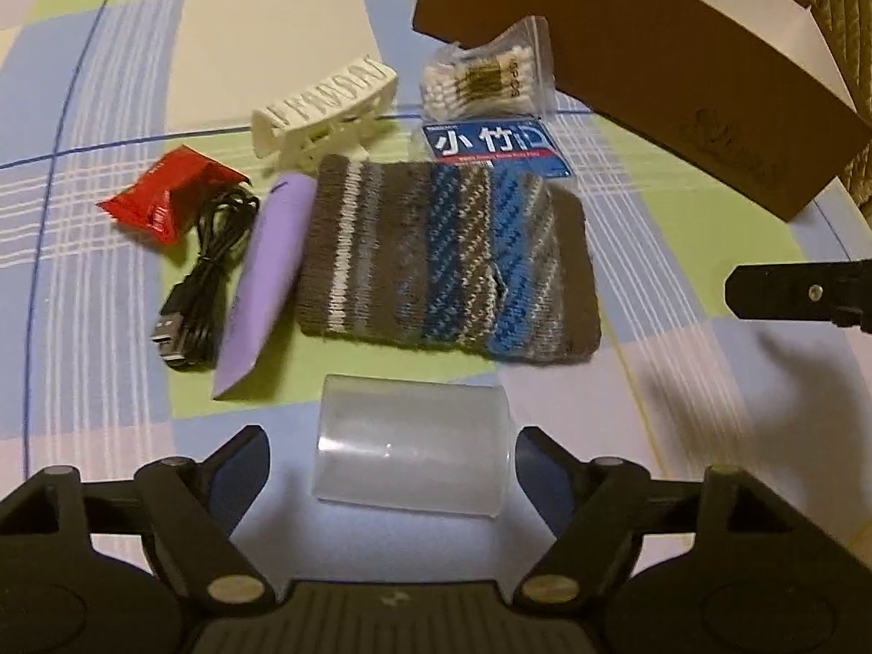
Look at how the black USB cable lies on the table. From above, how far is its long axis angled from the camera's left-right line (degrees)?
85 degrees
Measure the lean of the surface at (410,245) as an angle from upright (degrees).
76 degrees
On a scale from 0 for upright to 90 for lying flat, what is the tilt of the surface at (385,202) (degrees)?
53 degrees
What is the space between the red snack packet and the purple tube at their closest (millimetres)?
21 mm
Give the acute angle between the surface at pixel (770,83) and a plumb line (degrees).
2 degrees
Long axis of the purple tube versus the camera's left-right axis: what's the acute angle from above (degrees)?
84 degrees
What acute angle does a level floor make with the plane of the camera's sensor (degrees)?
29 degrees
